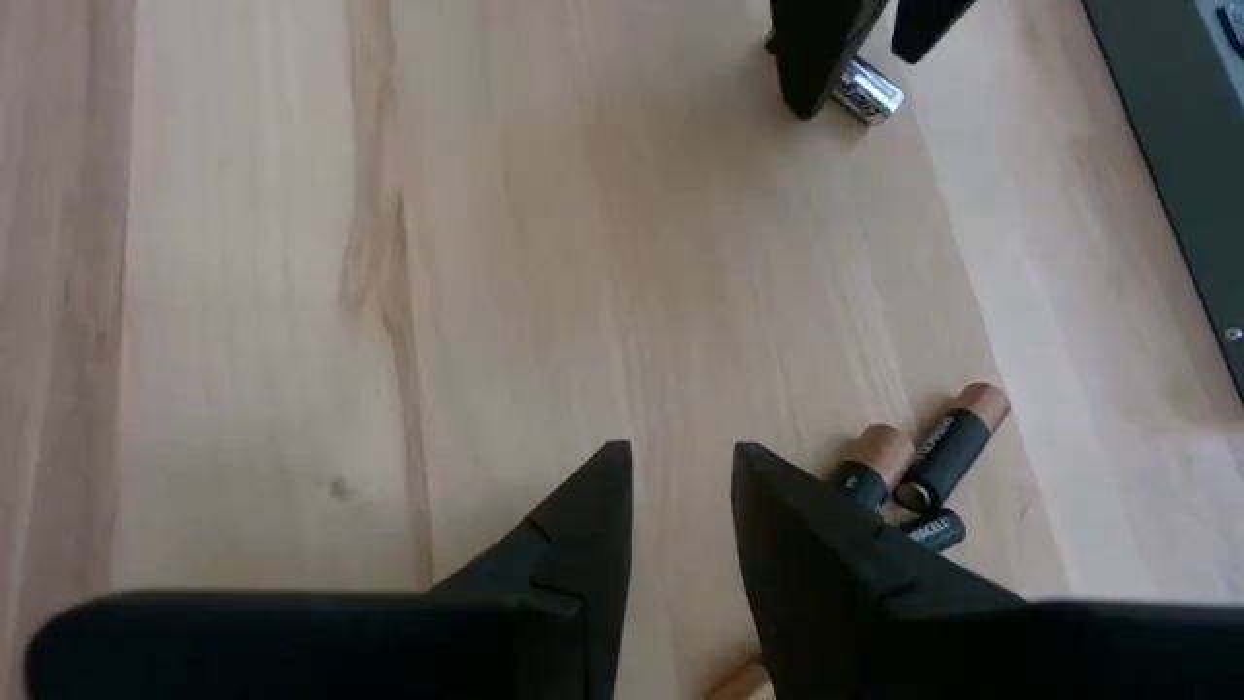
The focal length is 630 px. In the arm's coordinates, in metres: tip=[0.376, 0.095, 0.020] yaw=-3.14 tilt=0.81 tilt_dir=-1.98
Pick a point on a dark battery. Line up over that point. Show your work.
Dark battery: at (957, 440)
Where the gripper would land: (622, 487)
Gap right in the picture ≈ 0.097 m
Gap up in the picture ≈ 0.019 m
Picture right, in the arm's axes = (cos(yaw), sin(yaw)) = (cos(-3.14), sin(-3.14)) = (-1.000, -0.002)
Picture up, in the arm's axes = (-sin(yaw), cos(yaw)) = (0.002, -1.000)
Move = gap right × picture right + gap up × picture up = 0.097 × (-1.000, -0.002) + 0.019 × (0.002, -1.000) = (-0.097, -0.019) m
New position = tip + move = (0.376, 0.095) + (-0.097, -0.019) = (0.279, 0.076) m
Distance to move = √((-0.097)² + (-0.019)²) = 0.099 m
Lined up before moving (within 0.02 m)? 0.099 ≥ 0.02, so no
